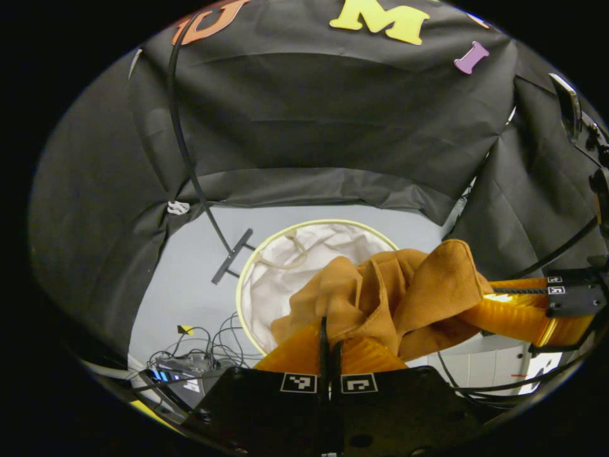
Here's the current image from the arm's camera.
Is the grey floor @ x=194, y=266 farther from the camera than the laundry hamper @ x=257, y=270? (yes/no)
Yes
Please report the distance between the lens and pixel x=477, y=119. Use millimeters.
Estimated at 505 mm.
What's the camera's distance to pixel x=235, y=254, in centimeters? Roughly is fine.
95 cm, roughly.
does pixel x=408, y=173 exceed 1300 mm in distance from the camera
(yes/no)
No
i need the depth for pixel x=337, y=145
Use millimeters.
Depth: 778 mm.
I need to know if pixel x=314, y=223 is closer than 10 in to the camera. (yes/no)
No
